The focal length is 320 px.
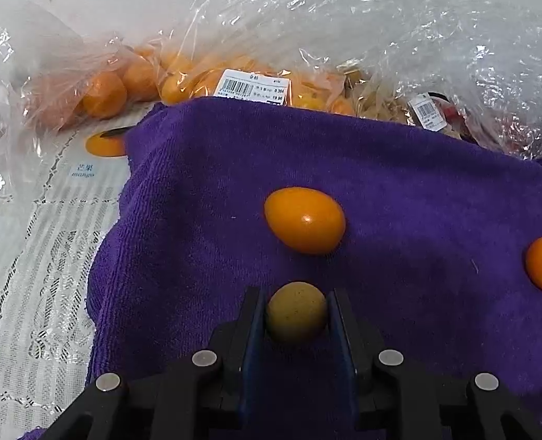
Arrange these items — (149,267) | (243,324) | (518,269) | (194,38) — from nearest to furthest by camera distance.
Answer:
1. (243,324)
2. (149,267)
3. (518,269)
4. (194,38)

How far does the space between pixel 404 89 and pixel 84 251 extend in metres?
0.271

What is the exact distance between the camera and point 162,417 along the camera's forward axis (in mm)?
58

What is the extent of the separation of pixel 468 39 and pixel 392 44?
0.088m

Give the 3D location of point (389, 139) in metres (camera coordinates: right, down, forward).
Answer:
(0.083, -0.057, 0.211)

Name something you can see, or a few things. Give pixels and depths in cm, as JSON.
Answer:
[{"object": "small yellow-green fruit", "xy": [297, 311], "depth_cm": 11.1}, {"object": "orange kumquat", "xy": [305, 221], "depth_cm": 14.8}, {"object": "purple towel", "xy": [431, 188], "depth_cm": 21.7}]

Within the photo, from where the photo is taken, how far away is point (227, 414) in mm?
67

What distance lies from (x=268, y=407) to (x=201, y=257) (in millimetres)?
75

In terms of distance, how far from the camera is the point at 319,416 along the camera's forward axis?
0.108 meters

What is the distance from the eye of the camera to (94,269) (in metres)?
0.119

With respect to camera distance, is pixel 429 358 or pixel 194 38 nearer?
pixel 429 358

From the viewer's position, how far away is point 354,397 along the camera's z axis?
71 millimetres

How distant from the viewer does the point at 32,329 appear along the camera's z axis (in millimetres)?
114

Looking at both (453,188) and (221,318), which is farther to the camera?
(453,188)

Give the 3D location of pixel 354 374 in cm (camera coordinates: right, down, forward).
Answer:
(2.1, 4.0, 7.4)

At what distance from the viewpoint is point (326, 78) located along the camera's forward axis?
9.89 inches

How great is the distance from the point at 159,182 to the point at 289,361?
0.322 feet

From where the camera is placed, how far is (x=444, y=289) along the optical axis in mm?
157
